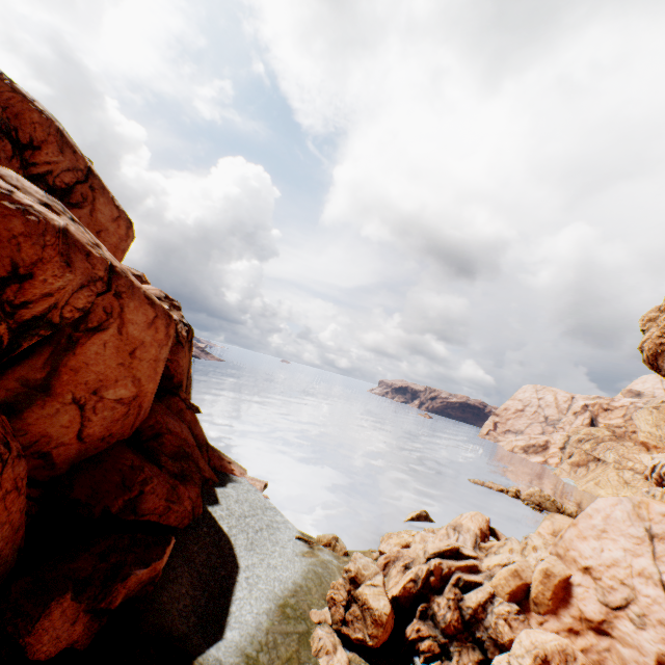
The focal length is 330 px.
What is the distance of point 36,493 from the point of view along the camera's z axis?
48.8 ft

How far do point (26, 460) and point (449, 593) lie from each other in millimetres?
19104

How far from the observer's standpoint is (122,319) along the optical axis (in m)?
18.7

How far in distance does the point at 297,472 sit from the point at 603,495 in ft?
249

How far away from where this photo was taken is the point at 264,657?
13.2m

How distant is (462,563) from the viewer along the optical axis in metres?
17.4

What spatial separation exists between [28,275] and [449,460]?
7314cm

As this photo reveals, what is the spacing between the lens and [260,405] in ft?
242

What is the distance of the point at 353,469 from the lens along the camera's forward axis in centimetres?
4538

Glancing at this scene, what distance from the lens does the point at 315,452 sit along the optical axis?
48.5m

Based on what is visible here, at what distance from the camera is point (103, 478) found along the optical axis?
17125 millimetres

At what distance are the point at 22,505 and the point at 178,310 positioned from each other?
2559 centimetres

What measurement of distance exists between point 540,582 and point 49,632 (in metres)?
18.3

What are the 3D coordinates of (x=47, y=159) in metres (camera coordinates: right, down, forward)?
(-19.19, -11.64, 22.38)

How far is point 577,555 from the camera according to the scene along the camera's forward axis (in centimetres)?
1488

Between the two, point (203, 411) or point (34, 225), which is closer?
point (34, 225)

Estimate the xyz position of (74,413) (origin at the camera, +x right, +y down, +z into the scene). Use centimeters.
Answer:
(-1286, 401, 1656)

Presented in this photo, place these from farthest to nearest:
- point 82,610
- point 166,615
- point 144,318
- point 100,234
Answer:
1. point 100,234
2. point 144,318
3. point 166,615
4. point 82,610

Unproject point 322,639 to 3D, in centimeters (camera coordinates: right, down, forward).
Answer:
(-43, 1336, 1447)

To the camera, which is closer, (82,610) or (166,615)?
(82,610)

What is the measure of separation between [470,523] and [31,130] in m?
37.6

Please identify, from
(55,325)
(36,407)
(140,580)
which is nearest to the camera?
(140,580)
